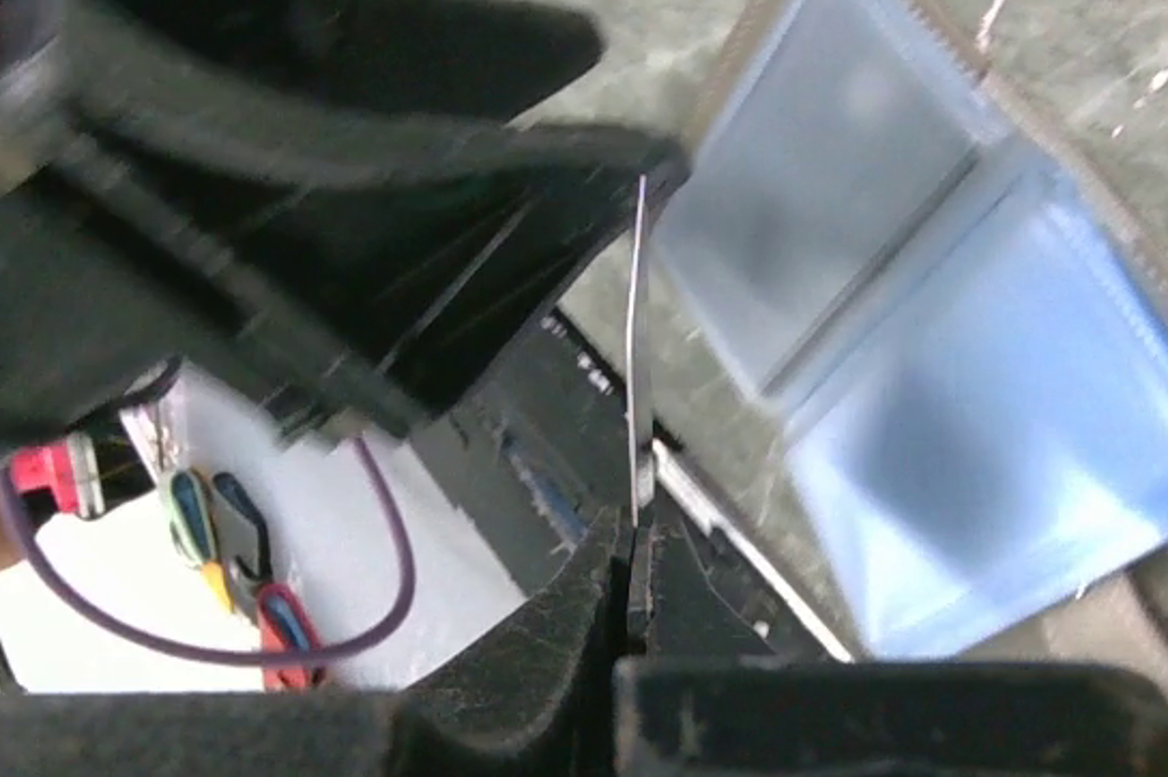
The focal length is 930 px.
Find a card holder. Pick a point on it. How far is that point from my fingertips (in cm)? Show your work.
Where the fingertips would meet: at (644, 533), depth ≈ 14.9 cm
Card holder: at (1040, 421), depth ≈ 17.5 cm
Ahead = object depth − fingertip depth = 17.5 − 14.9 = 2.6 cm
Right of the fingertips ≈ 7.3 cm
Down from the fingertips ≈ -1.8 cm
Straight-line distance = √(ahead² + right² + down²) = √(2.6² + 7.3² + (-1.8)²) = 8.0 cm
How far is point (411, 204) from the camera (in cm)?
17.0
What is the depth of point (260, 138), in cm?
13.7
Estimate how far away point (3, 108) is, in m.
0.122
